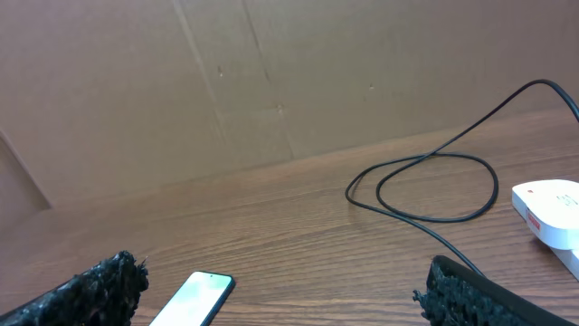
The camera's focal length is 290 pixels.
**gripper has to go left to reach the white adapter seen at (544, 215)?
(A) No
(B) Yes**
A

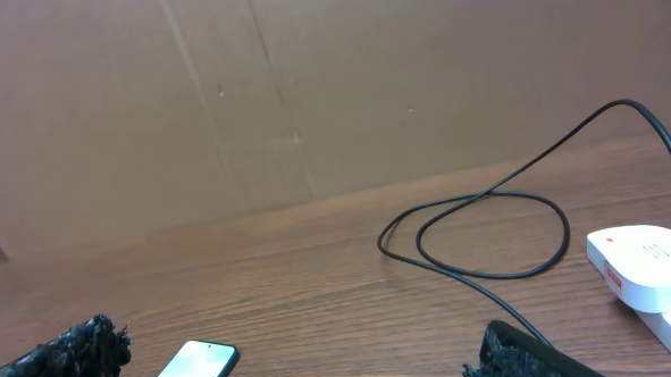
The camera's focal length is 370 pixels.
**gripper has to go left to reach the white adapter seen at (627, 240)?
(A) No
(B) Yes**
A

